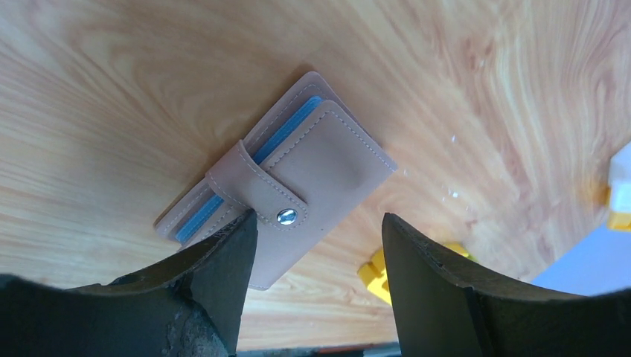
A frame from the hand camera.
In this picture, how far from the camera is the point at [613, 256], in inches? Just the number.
25.6
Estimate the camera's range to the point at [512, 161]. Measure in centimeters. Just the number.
27.7
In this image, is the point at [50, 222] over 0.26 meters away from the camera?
Nope
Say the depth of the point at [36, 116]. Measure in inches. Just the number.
4.0
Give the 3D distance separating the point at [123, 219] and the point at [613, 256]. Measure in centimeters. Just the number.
86.5
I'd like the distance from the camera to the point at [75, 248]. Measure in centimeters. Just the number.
13.7
